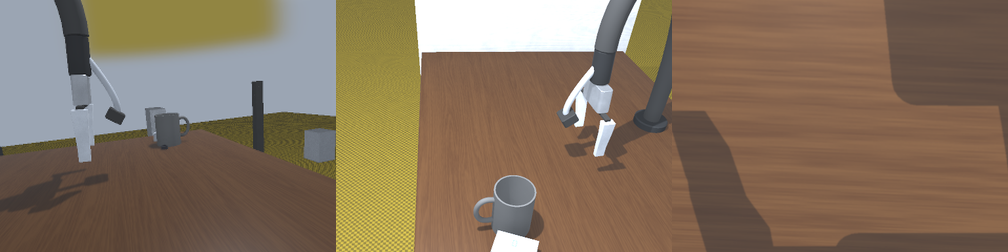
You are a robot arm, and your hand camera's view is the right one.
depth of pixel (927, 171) 141 millimetres
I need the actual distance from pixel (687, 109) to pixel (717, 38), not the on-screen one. 23 millimetres
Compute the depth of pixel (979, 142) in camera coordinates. 134 millimetres
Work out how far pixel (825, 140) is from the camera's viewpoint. 138 millimetres
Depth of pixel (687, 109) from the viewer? 136 millimetres
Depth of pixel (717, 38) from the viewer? 124 millimetres
